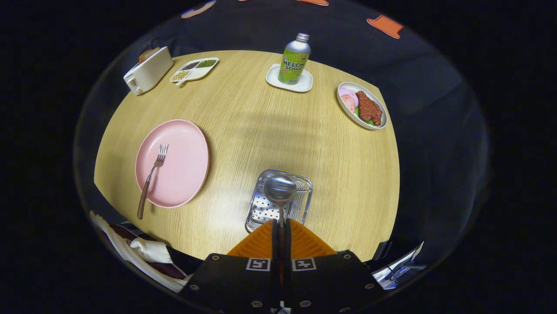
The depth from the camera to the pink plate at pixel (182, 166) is 24.6 centimeters.
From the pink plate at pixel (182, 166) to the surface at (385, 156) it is 53.0 centimeters.
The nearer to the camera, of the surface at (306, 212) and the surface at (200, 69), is the surface at (306, 212).
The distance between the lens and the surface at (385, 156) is 34.7 centimeters.
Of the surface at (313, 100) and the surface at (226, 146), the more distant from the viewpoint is the surface at (313, 100).
